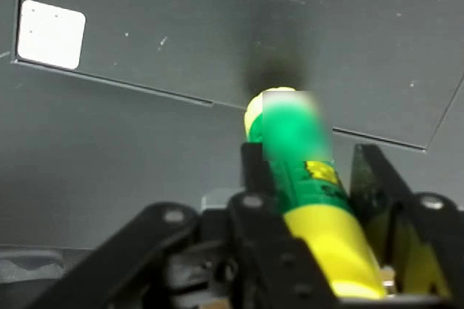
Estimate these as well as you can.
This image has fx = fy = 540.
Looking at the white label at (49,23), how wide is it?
roughly 2.7 cm
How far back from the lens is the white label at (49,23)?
roughly 22.6 cm
